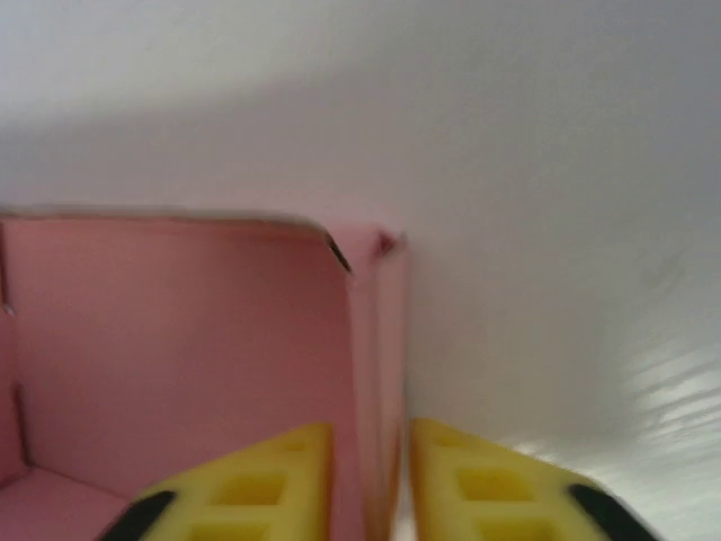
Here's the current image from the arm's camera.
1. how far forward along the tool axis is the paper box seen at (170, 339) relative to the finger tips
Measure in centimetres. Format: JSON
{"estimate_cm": 4.0}
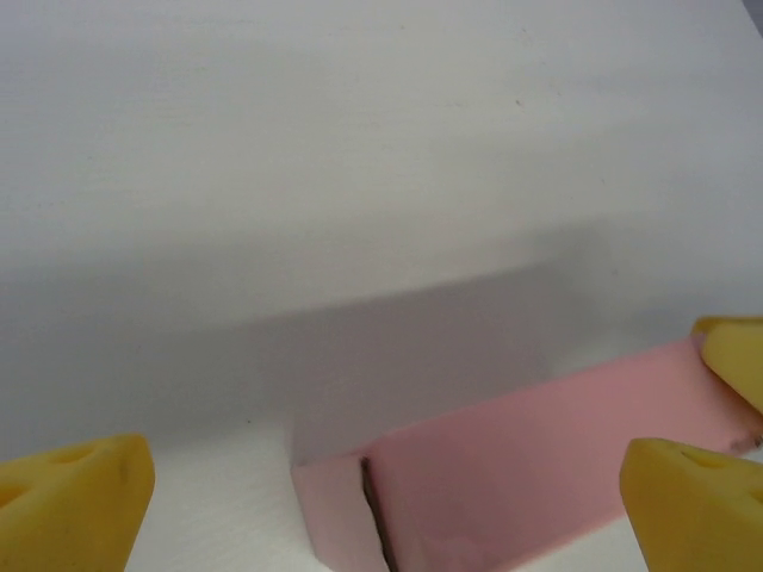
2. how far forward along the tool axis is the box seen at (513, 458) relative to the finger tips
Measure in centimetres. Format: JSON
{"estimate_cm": 2.7}
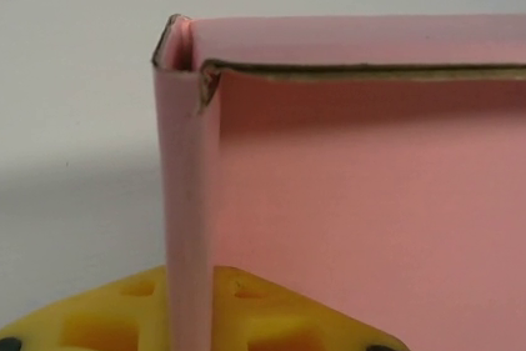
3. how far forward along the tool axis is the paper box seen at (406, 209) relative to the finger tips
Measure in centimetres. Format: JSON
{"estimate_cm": 2.5}
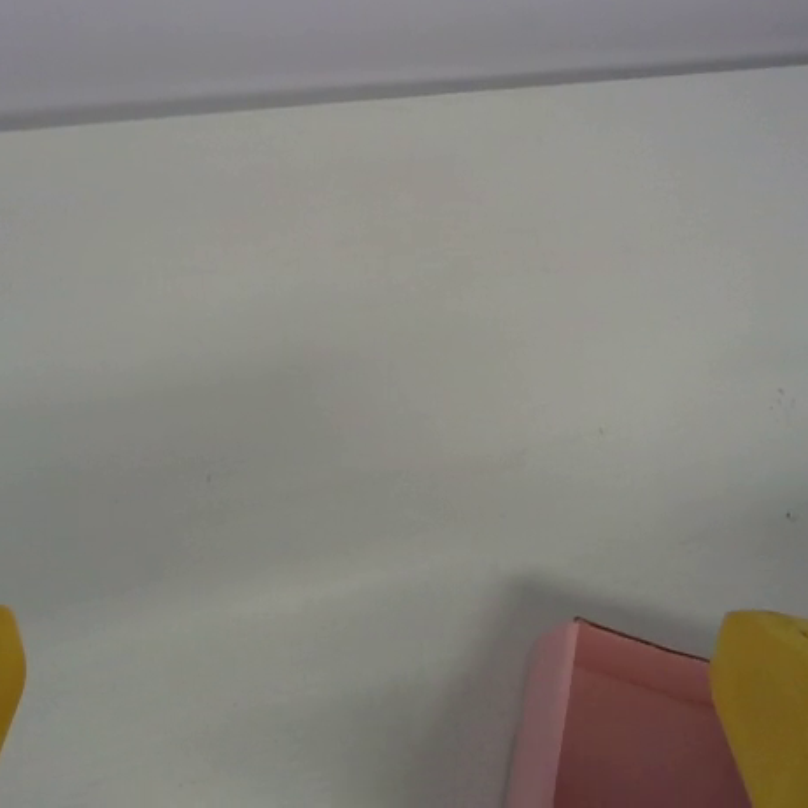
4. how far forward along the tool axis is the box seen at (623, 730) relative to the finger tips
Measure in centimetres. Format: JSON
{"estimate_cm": 11.7}
